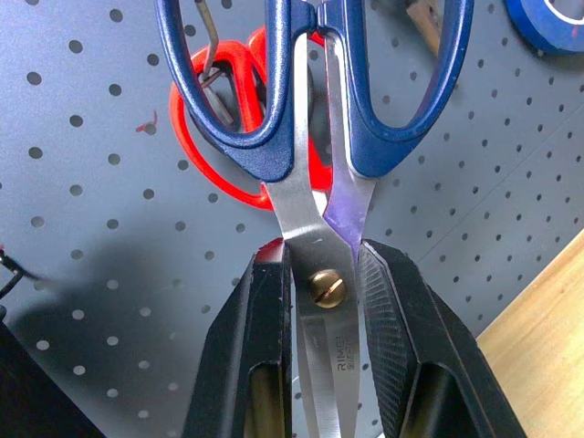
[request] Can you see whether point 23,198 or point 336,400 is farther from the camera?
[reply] Looks like point 23,198.
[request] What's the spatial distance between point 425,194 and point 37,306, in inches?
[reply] Roughly 10.2 inches in a straight line.
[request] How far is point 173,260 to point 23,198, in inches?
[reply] roughly 3.3 inches
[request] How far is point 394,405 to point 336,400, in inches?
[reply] roughly 1.8 inches
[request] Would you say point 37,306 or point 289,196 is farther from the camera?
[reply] That's point 37,306.
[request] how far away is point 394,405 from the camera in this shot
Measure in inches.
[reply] I'd say 2.7 inches.
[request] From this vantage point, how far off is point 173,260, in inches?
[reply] Around 8.5 inches.
